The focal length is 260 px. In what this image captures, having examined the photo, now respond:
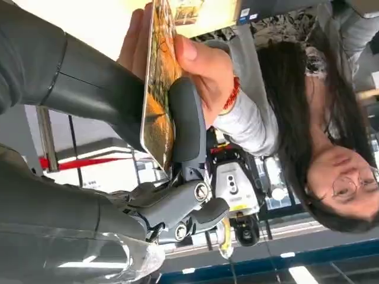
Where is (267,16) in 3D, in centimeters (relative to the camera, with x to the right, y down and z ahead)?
(17.4, -28.1, 58.0)

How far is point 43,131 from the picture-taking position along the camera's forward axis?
1350mm

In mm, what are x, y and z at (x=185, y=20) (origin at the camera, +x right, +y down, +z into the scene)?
(-10, -254, 535)

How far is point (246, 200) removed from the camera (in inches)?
70.93

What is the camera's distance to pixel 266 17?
582mm

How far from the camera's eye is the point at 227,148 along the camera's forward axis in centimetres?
197.8

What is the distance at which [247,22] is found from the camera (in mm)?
589

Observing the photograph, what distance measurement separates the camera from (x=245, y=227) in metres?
1.901

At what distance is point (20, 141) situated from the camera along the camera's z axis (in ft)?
3.381

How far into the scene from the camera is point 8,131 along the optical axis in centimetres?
98.9
